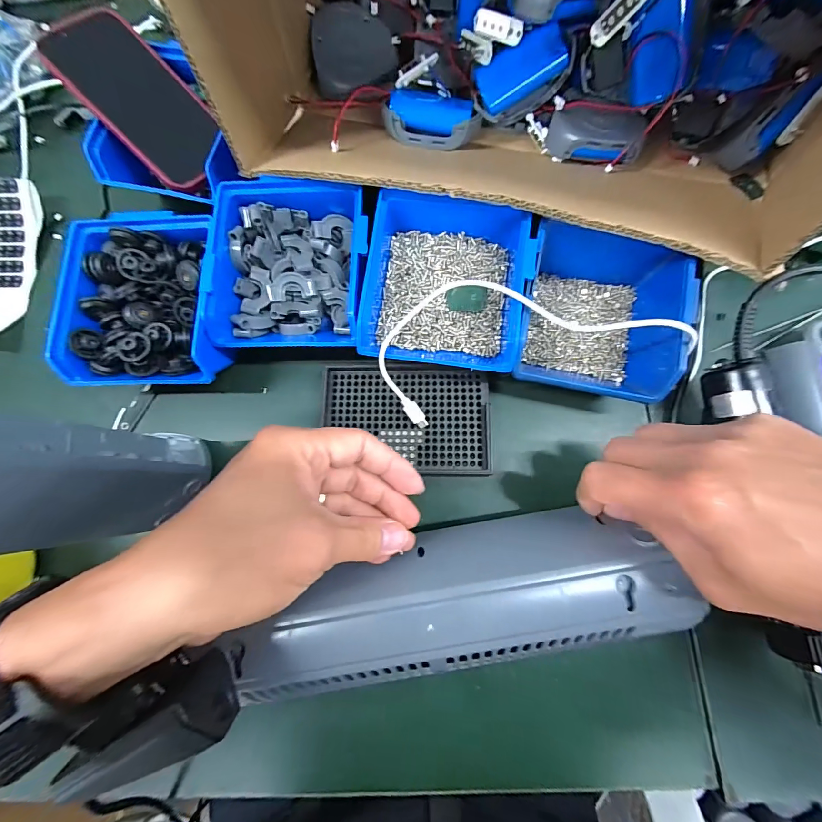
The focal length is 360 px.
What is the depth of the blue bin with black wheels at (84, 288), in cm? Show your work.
Opposite edges: (44, 354), (230, 354)
True size ≈ 15.5 cm
Size in pixels = 230 - 44 = 186 px
Distance = focal length × true size / size in pixels = 360 × 15.5 / 186 = 30.0 cm
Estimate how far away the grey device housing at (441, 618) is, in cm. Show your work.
Opposite edges: (233, 651), (685, 573)
True size ≈ 27.4 cm
Size in pixels = √((685 - 233)² + (651 - 573)²) = 459 px
Distance = focal length × true size / size in pixels = 360 × 27.4 / 459 = 21.5 cm
